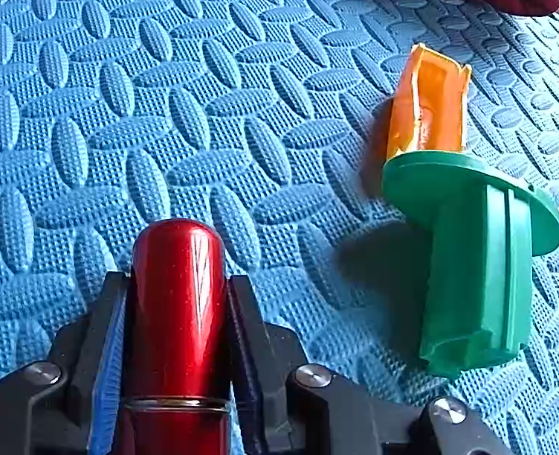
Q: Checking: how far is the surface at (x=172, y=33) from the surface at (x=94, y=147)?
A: around 0.07 m
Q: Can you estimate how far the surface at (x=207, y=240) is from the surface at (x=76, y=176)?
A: around 0.06 m
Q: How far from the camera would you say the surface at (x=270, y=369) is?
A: around 0.09 m
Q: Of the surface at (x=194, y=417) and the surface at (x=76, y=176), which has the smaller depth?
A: the surface at (x=194, y=417)
